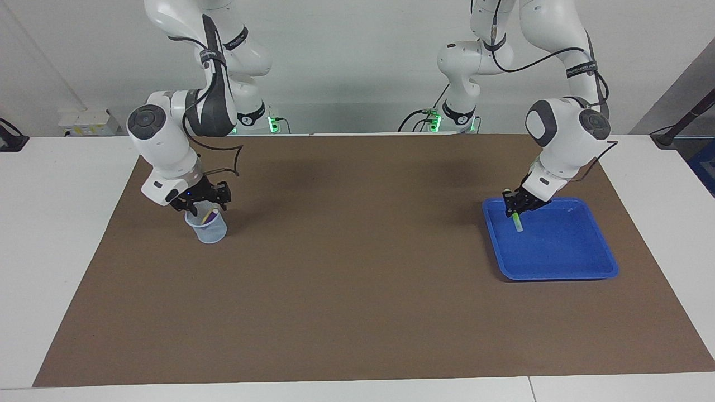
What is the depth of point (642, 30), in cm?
163.4
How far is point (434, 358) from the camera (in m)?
0.813
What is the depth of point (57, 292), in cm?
88.5
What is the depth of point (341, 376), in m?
0.786
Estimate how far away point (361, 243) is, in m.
0.991
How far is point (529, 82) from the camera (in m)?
1.851
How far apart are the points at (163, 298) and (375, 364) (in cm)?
56.4
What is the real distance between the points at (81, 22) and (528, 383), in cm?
209.2
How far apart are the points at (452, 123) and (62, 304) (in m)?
1.339
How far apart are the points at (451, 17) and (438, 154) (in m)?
0.768
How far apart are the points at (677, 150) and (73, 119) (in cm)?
276.2
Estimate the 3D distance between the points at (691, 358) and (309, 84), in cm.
174.0
